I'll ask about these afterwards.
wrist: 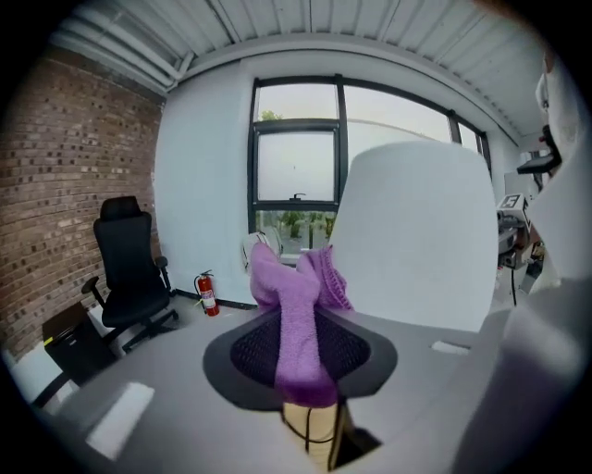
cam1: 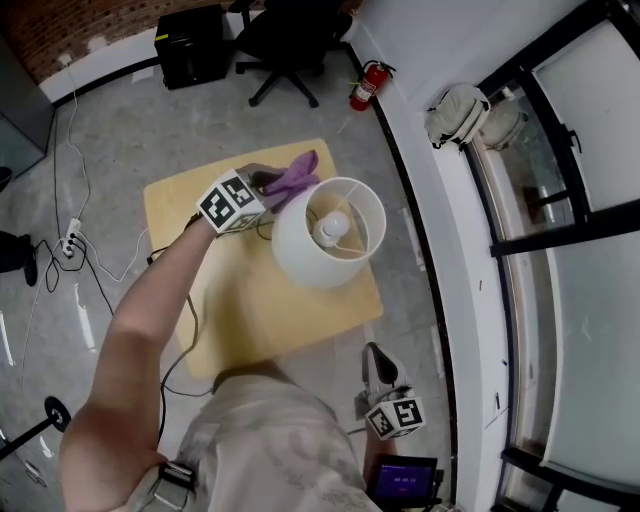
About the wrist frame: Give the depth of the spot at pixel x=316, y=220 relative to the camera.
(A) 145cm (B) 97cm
(A) 145cm
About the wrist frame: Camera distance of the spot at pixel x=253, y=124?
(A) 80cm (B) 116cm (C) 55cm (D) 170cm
(B) 116cm
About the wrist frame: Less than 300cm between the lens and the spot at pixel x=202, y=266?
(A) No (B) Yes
(B) Yes
